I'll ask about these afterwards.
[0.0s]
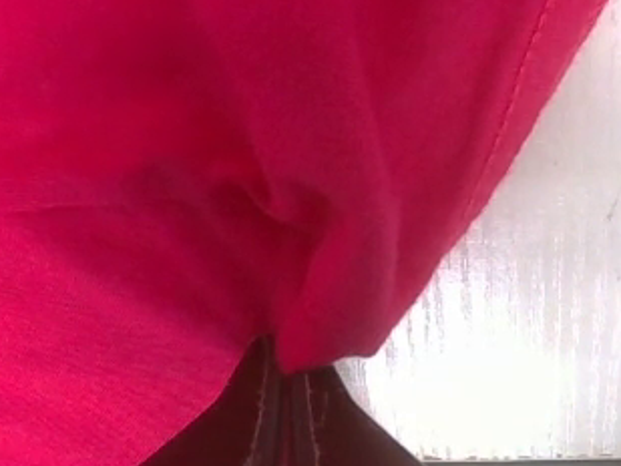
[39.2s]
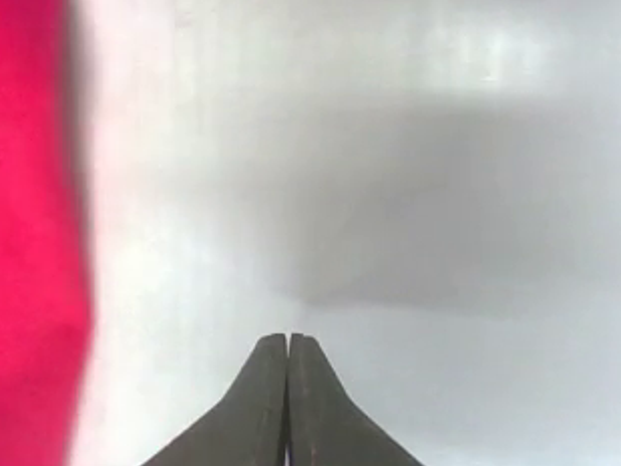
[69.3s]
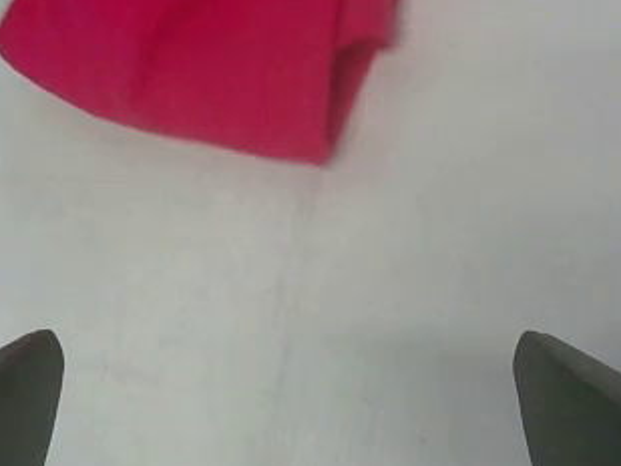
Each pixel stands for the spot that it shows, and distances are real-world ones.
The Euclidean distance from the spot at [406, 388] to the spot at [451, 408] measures 1.7 cm.
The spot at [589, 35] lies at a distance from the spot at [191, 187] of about 17.2 cm.
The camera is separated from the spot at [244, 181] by 33.3 cm.
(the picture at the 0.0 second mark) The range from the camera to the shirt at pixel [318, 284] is 13.3 cm.
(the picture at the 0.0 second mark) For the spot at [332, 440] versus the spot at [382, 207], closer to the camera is the spot at [332, 440].
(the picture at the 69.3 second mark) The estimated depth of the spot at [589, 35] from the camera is 27.7 cm.
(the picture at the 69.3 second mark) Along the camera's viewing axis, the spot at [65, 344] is 36.1 cm out.
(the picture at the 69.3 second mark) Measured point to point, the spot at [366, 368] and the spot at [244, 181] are 9.9 cm apart.
